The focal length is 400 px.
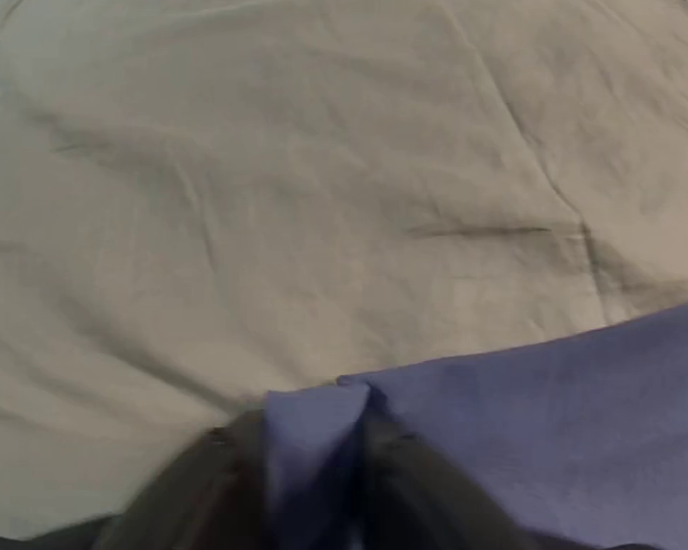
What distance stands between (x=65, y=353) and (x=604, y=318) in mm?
175

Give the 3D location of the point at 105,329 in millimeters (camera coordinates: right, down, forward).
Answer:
(-79, 19, 118)

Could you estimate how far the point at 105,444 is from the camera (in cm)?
10.4

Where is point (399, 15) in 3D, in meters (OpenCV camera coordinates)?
(0.029, -0.126, 0.169)

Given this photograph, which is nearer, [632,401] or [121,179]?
[632,401]

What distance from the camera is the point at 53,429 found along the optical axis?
0.106m

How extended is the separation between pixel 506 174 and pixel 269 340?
0.095 metres

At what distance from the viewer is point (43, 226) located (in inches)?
5.38

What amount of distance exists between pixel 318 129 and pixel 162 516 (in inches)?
5.12

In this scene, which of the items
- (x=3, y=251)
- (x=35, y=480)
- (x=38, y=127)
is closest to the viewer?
(x=35, y=480)

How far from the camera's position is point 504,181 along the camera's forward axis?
0.129 m

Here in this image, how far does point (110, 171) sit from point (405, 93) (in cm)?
12.5

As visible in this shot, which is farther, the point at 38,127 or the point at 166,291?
the point at 38,127

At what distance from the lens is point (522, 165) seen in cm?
13.1

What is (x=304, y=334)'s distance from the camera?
114 mm

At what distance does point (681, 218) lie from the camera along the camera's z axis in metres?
0.119

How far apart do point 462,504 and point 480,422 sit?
41 mm

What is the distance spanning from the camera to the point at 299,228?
5.00 inches

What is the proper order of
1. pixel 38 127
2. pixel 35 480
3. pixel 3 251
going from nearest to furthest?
pixel 35 480 < pixel 3 251 < pixel 38 127

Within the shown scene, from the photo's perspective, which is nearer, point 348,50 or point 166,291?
point 166,291

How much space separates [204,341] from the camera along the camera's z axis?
11.5cm

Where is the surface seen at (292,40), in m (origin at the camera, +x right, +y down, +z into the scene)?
(-0.024, -0.109, 0.166)

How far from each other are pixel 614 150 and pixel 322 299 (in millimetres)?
126
